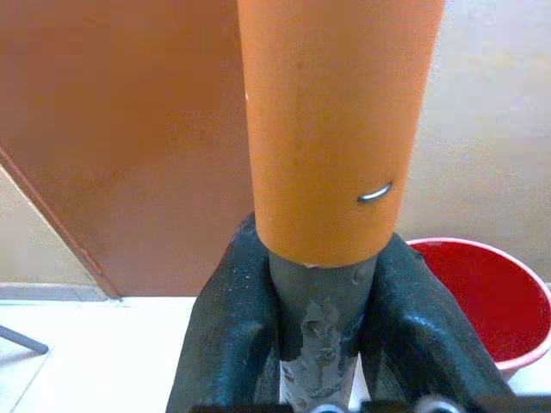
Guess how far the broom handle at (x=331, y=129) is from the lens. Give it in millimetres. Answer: 53 mm
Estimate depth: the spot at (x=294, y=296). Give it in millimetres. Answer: 64 mm
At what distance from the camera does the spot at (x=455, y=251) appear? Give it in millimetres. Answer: 686 mm
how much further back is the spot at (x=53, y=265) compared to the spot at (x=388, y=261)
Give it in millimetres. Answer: 922 mm
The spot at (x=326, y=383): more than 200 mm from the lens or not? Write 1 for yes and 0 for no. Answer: 0
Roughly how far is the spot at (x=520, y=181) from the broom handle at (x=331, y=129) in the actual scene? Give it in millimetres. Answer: 728 mm
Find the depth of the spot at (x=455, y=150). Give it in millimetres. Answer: 614 mm
